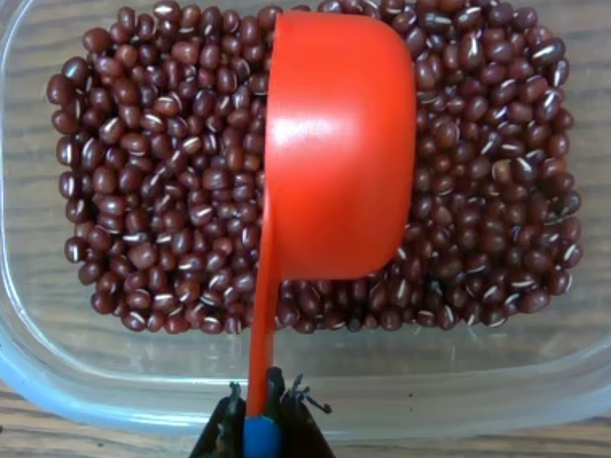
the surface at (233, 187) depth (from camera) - 14 cm.
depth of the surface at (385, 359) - 17 cm.
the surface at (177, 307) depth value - 14 cm.
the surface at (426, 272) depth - 15 cm.
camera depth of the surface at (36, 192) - 18 cm.
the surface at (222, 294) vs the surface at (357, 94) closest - The surface at (357, 94).
